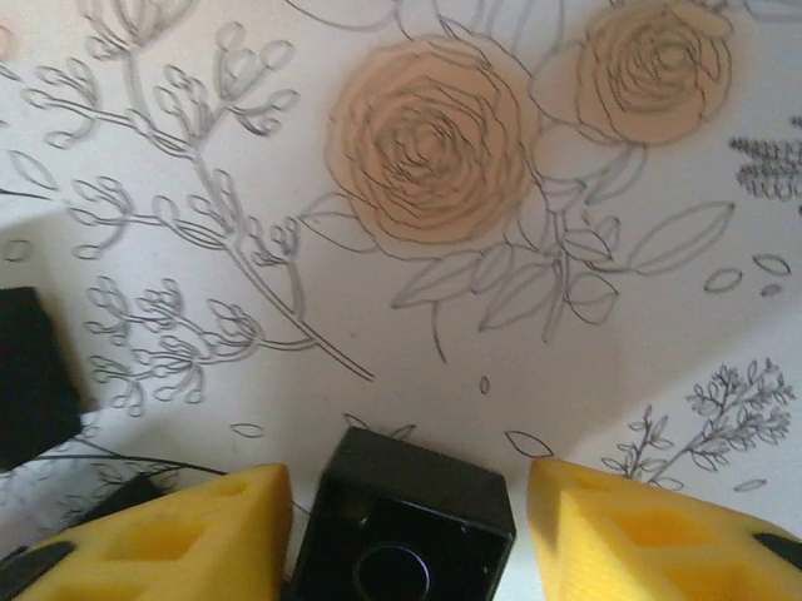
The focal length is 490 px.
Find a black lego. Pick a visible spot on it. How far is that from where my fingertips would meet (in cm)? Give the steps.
Where the fingertips would meet: at (410, 486), depth ≈ 9.3 cm
Black lego: at (407, 526), depth ≈ 7.8 cm
Forward = object depth - fingertip depth = 7.8 - 9.3 = -1.5 cm
Right of the fingertips ≈ -0.1 cm
Down from the fingertips ≈ 0.1 cm
Distance = √(forward² + right² + down²) = √((-1.5)² + (-0.1)² + 0.1²) = 1.5 cm
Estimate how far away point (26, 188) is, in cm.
10.0
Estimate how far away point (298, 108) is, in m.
0.093
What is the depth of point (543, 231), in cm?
9.1
